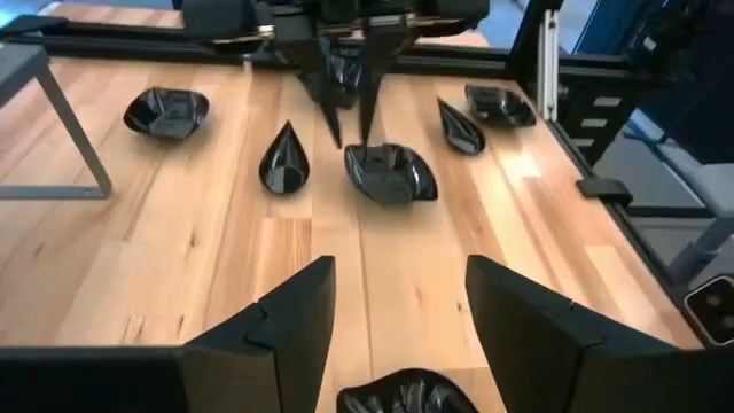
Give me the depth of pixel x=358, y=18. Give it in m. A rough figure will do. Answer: 0.24m
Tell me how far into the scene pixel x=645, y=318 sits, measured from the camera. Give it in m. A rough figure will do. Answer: 0.31m
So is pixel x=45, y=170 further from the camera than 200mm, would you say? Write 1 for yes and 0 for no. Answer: 1
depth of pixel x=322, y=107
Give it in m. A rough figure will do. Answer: 0.27m
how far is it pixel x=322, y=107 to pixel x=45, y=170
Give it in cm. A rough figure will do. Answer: 30cm
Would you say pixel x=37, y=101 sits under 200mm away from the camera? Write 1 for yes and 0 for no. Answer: 0
